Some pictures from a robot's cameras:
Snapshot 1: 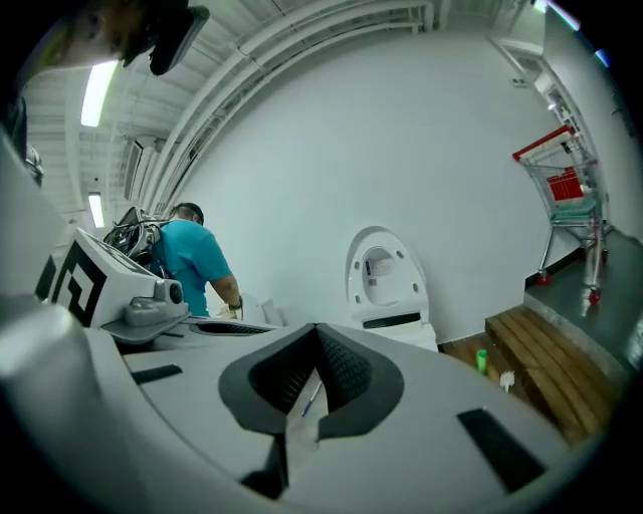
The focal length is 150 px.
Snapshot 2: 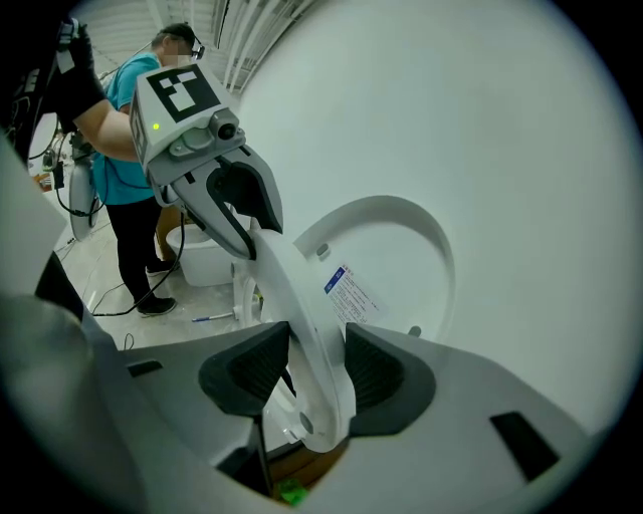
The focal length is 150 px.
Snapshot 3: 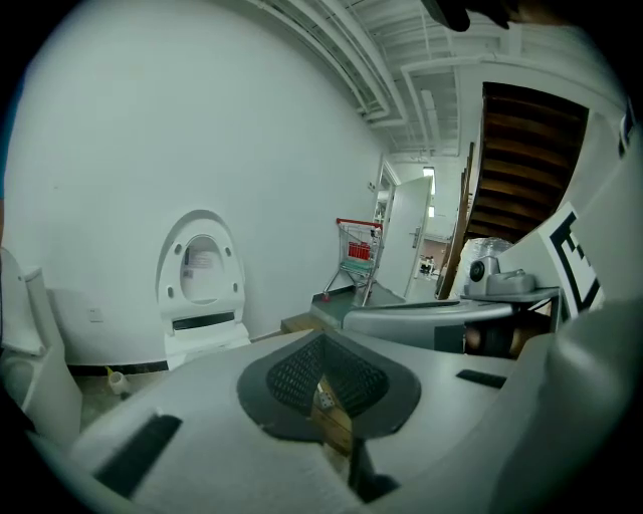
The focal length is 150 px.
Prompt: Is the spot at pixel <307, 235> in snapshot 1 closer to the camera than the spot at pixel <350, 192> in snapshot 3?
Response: Yep

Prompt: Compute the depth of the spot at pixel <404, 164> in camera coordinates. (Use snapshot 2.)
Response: 279 mm

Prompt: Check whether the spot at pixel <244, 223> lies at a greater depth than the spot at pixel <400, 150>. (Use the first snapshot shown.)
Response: Yep

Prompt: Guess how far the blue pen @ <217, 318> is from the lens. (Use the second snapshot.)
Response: 895 mm

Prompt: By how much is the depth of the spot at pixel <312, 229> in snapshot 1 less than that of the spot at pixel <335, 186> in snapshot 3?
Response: 318 mm

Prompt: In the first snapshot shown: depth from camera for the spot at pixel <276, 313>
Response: 1205 mm

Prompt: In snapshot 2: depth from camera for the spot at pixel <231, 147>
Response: 127 mm

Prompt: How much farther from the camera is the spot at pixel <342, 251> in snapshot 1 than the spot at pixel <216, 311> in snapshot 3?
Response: 365 mm

